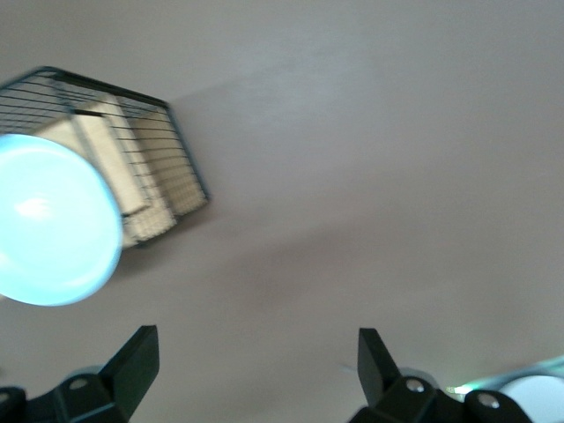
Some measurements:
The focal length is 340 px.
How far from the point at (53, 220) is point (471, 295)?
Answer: Approximately 596 mm
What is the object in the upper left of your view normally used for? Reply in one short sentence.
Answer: It is a basket, normally used for holding or storing things.
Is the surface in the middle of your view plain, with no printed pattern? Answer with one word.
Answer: Yes
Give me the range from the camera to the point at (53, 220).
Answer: Approximately 365 mm
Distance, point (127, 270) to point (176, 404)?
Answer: Approximately 265 mm
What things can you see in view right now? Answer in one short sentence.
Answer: I can see a dark wire basket with a light brown lining, a round light blue dish, my black gripper fingers and part of a pale rounded object with a teal edge.
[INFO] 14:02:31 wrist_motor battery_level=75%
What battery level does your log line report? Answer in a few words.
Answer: 75%
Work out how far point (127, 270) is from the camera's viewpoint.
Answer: Approximately 559 mm
